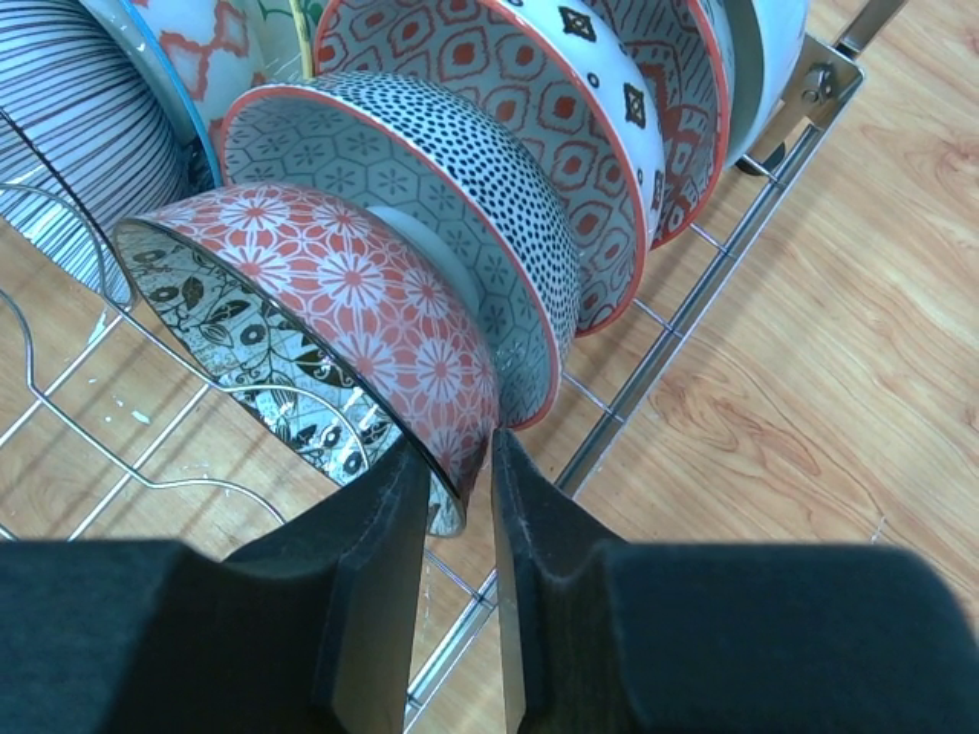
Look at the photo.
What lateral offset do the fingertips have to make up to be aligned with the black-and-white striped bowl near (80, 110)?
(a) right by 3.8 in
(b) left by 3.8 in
b
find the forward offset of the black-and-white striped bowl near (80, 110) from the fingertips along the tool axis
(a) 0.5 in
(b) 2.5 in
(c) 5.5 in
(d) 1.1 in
b
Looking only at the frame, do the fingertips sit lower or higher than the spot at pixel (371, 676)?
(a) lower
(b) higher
b
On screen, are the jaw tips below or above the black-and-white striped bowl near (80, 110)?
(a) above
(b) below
b
